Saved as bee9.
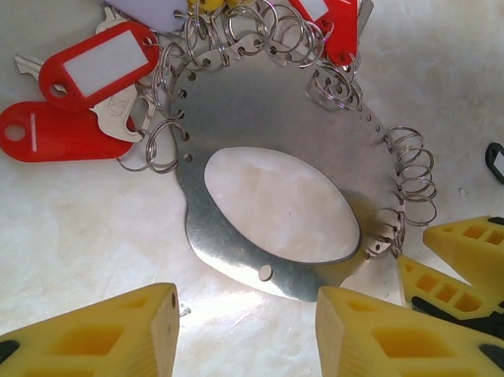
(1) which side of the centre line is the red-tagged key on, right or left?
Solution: Left.
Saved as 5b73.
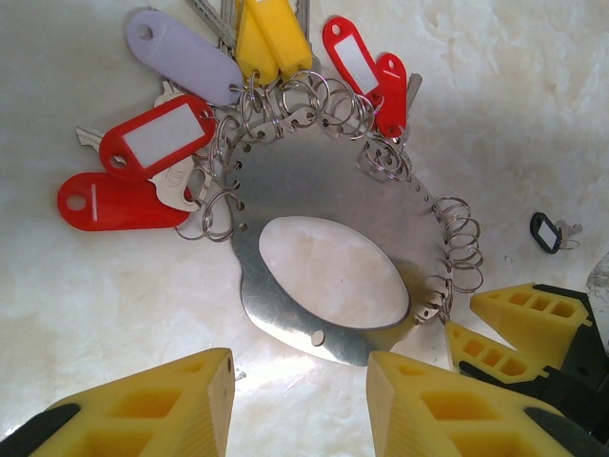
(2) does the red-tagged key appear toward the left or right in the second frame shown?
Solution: Left.
